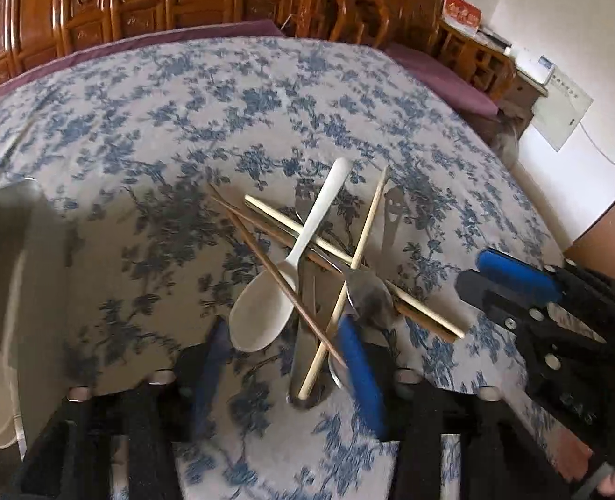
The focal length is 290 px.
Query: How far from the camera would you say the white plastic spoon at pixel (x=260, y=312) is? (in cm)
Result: Roughly 16.6 cm.
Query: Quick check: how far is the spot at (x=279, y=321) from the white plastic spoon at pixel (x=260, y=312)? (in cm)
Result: 1.2 cm
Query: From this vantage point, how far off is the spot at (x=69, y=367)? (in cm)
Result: 12.3 cm, roughly.
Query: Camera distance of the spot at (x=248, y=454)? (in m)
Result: I'd estimate 0.127 m.
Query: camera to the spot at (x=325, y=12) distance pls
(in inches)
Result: Somewhere near 23.9 in.
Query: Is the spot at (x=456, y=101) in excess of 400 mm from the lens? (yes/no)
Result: Yes.
